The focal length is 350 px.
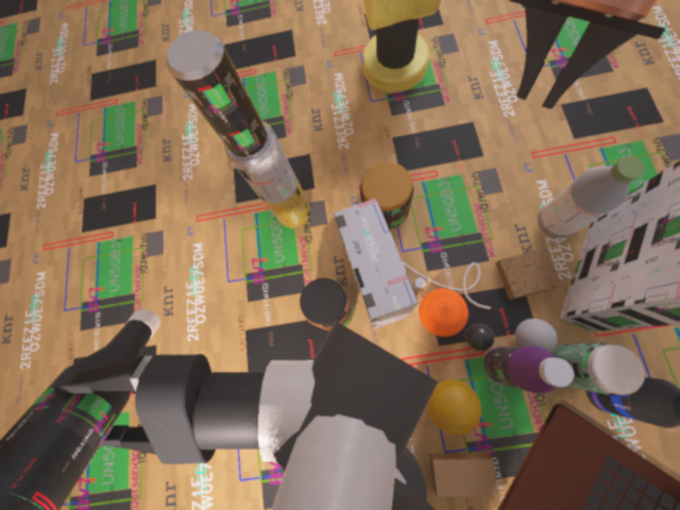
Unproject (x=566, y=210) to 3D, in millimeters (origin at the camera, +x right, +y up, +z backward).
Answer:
(343, 67, -521)

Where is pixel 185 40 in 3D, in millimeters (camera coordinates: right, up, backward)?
(-136, 188, -304)

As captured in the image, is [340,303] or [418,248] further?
[418,248]

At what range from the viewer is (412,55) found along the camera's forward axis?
67.3 centimetres

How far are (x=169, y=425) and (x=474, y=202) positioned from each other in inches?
22.52

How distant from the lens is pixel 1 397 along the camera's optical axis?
2.066 ft

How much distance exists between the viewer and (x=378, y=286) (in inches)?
16.30

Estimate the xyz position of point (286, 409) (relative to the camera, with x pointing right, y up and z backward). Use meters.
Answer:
(-0.039, -0.113, -0.251)

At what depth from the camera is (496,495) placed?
1.570ft

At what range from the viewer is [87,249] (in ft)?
2.270

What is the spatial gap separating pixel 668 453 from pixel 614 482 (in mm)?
96

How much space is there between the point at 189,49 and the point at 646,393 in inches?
24.46

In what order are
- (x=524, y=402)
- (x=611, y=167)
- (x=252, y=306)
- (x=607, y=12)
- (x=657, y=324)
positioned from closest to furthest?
(x=607, y=12) < (x=657, y=324) < (x=611, y=167) < (x=524, y=402) < (x=252, y=306)

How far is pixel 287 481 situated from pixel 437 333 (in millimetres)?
364

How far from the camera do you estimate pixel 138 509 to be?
1.822 feet

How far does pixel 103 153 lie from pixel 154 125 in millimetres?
125

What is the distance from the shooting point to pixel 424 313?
535 mm

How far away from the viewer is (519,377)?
0.427 metres

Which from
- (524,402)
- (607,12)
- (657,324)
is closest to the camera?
(607,12)

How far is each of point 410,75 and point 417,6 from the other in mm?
134

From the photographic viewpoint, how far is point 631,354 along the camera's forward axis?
0.428 m

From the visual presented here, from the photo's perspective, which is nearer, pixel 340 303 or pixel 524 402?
pixel 340 303
